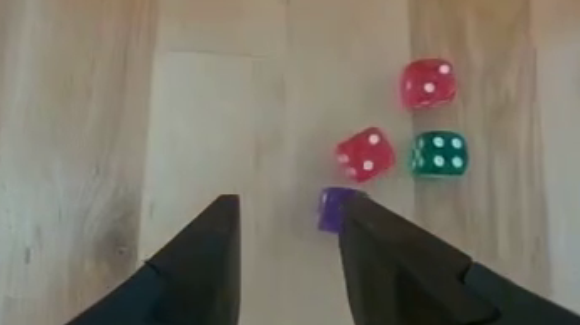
> Which horizontal direction in the frame leads the teal cube at (x=438, y=151) to the tiny purple die?
left
> Tell me whether the teal cube at (x=438, y=151) needs to go down or up in the image to reach the tiny purple die.
down
